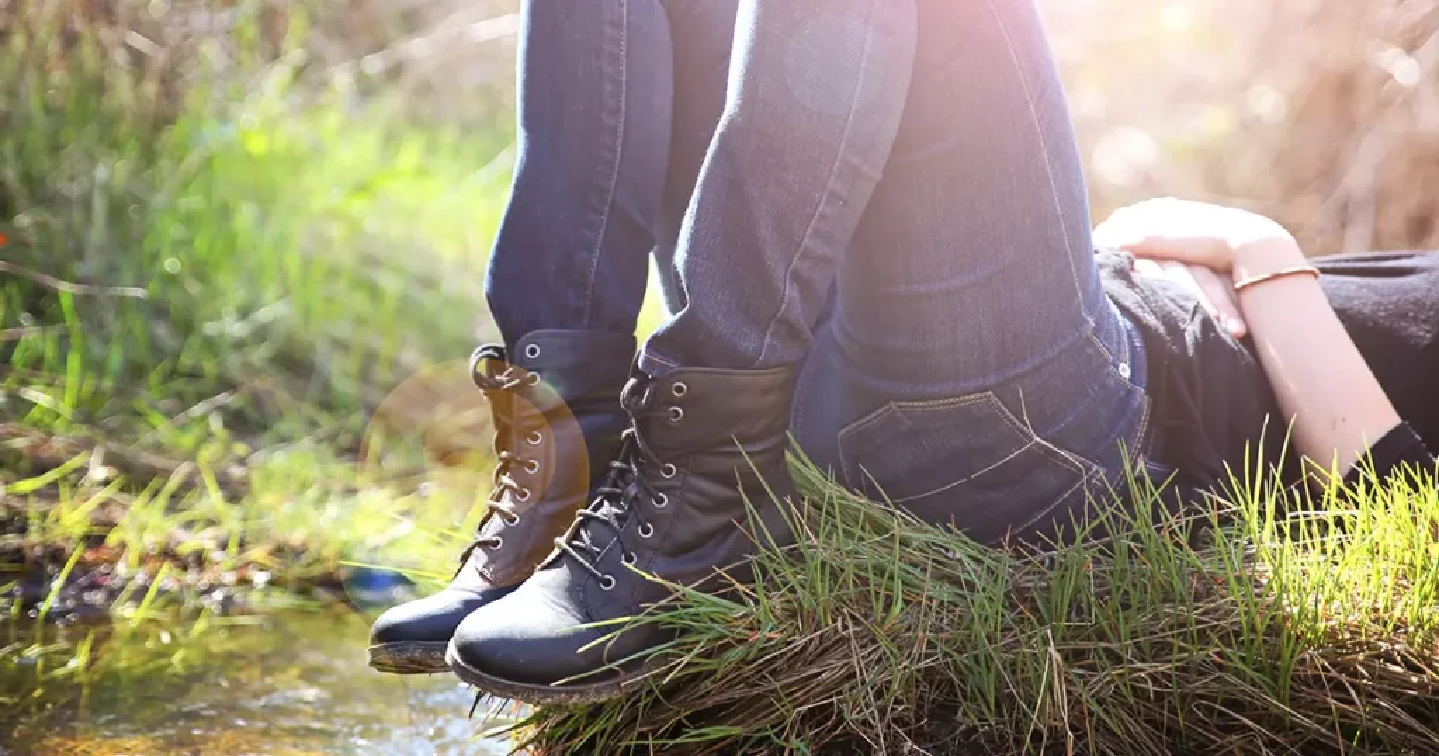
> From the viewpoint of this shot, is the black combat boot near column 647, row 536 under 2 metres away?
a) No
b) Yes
b
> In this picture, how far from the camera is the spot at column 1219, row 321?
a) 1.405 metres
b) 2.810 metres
a
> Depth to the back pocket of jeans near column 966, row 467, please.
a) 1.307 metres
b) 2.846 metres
a
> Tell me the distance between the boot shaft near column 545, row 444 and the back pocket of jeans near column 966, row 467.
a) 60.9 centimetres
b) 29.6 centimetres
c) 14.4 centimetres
b
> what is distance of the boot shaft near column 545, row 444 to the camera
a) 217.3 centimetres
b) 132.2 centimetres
b
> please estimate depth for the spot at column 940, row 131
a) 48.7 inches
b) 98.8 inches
a
